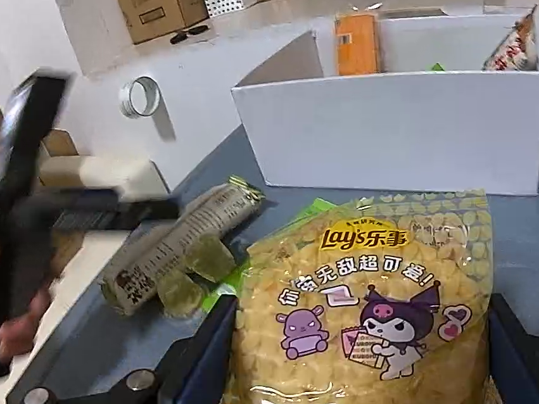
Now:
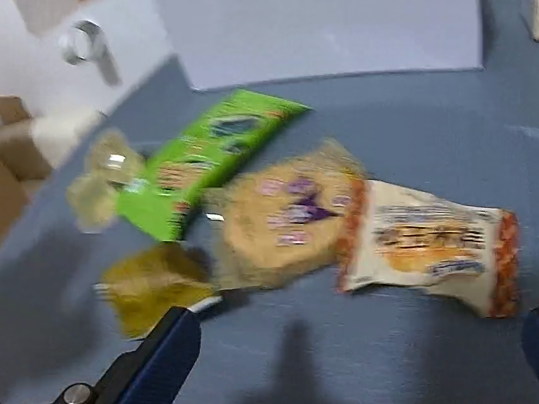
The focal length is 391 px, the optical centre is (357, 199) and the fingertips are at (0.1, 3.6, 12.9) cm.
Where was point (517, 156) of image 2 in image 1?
out of view
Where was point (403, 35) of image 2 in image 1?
[471, 163]
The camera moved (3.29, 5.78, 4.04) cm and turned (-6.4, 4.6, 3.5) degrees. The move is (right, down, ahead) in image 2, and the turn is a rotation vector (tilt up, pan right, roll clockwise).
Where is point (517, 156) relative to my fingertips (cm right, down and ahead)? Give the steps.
Match in image 1: out of view, so can't triangulate
Depth ~ 22.0 cm
Right of the camera ~ 9.6 cm
Down from the camera ~ -2.6 cm
Offset = (right, down, depth) - fingertips = (9.6, -2.6, 22.0) - (0.1, 3.6, 12.9) = (9.5, -6.2, 9.1) cm
Between the fingers? no
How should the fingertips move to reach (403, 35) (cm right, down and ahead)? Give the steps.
Match in image 1: (471, 163)
Lens distortion: too large to triangulate
Depth ~ 28.8 cm
Right of the camera ~ 3.7 cm
Down from the camera ~ -13.0 cm
Offset = (right, down, depth) - fingertips = (3.7, -13.0, 28.8) - (0.1, 3.6, 12.9) = (3.6, -16.6, 15.9) cm
Between the fingers? no
